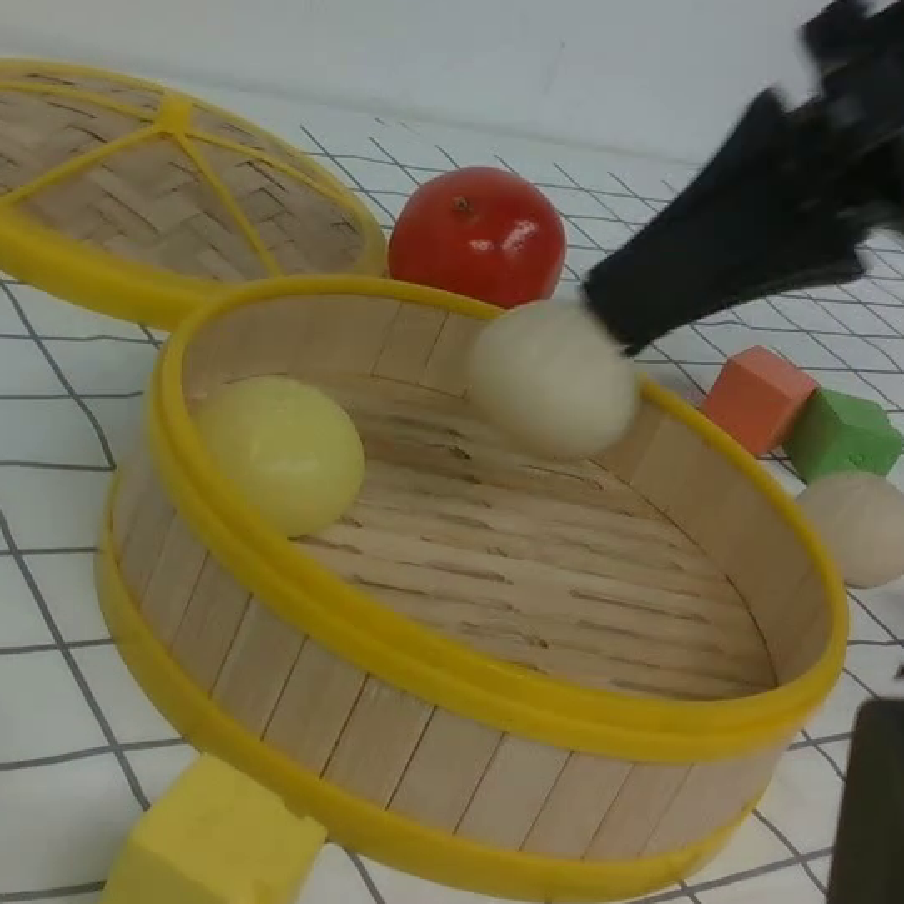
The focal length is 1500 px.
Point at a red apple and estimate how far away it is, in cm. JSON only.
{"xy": [479, 237], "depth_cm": 63.1}
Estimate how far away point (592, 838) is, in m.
0.38
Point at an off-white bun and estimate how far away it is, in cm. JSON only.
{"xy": [551, 387], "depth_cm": 48.1}
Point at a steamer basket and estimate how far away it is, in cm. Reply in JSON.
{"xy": [469, 713], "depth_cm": 35.9}
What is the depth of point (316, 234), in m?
0.65
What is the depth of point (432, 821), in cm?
37.9
